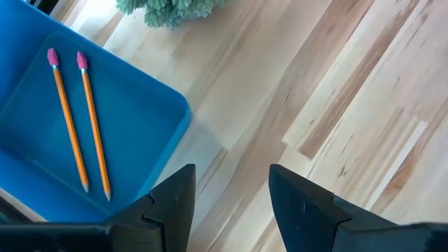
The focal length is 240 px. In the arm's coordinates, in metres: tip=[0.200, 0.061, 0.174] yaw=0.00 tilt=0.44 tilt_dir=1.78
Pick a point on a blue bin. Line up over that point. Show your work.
Blue bin: pixel (22, 155)
Spot straight below the gripper: (238, 162)
Offset right in the picture ≈ -0.298 m
Offset up in the picture ≈ 0.009 m
Picture right, in the arm's axes = (cos(yaw), sin(yaw)) = (cos(0.00), sin(0.00)) = (1.000, 0.000)
Picture up, in the arm's axes = (-sin(yaw), cos(yaw)) = (0.000, 1.000)
Move = offset right * picture right + offset up * picture up = -0.298 * (1.000, 0.000) + 0.009 * (0.000, 1.000) = (-0.298, 0.009) m
Goal = tip + move = (0.200, 0.061) + (-0.298, 0.009) = (-0.098, 0.070) m
Length of the move = sqrt((-0.298)^2 + 0.009^2) = 0.298 m
Lined up to begin with (within 0.02 m)? 0.298 >= 0.02, so no
